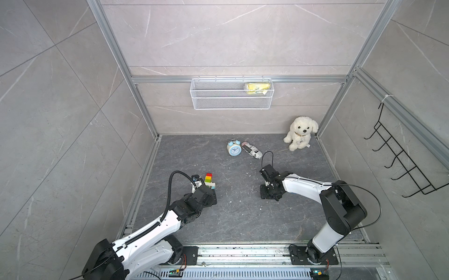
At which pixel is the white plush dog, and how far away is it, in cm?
(298, 135), 105.9 cm
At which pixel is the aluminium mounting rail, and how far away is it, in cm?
(268, 256), 76.1 cm
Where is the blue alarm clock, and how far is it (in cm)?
(234, 147), 106.1 cm
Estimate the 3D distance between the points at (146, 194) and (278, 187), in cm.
71.4
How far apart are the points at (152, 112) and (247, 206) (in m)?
0.84
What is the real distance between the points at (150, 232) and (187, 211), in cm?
13.5
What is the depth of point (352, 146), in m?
0.95
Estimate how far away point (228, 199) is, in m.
0.92
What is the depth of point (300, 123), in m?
1.01
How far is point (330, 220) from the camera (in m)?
0.49
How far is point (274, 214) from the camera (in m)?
0.87
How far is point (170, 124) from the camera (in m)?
1.21
